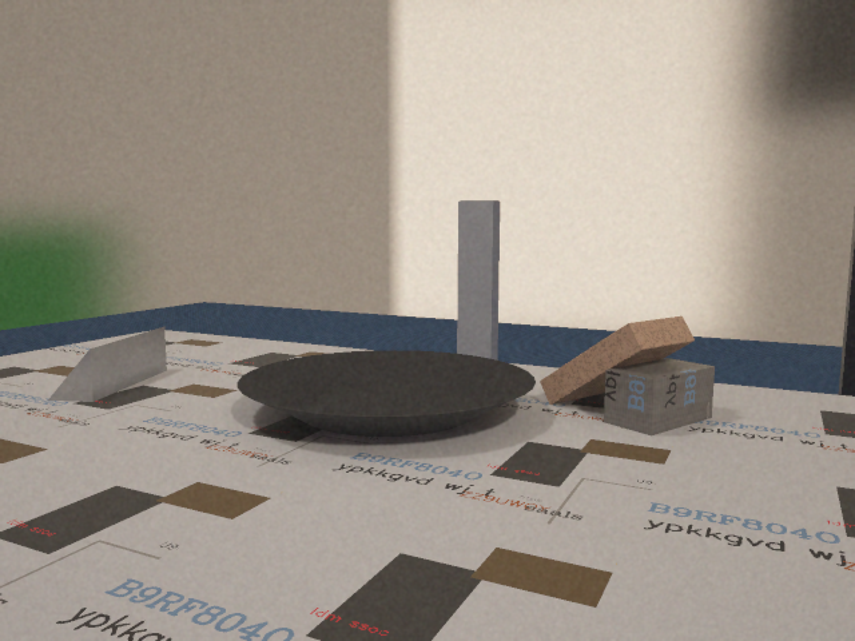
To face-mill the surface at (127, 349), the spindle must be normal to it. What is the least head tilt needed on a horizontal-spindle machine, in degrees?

0 degrees

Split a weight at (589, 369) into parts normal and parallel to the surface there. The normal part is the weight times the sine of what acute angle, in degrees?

1 degree

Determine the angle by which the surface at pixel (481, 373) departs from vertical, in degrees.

61 degrees

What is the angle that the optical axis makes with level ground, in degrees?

8 degrees

